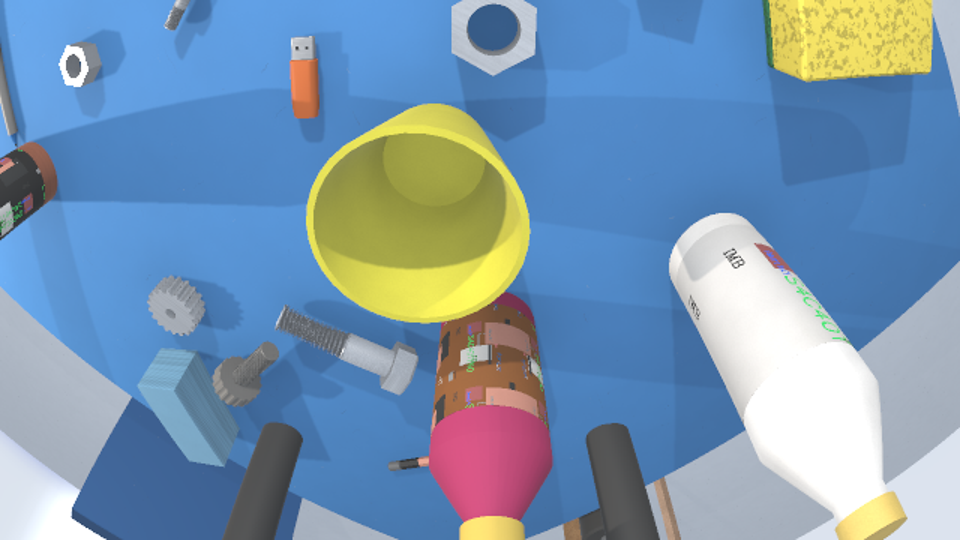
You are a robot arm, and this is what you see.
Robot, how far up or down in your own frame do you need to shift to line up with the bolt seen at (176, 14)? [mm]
116 millimetres up
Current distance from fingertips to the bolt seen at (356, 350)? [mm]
about 201 millimetres
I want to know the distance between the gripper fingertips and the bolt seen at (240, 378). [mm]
about 267 millimetres
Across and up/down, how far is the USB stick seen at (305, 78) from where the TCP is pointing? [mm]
77 millimetres to the left and 68 millimetres up
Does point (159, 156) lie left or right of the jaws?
left
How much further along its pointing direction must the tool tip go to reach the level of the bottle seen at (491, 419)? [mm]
about 72 millimetres
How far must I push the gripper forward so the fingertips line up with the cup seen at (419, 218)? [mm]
about 157 millimetres
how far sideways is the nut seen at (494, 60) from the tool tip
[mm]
19 millimetres to the right
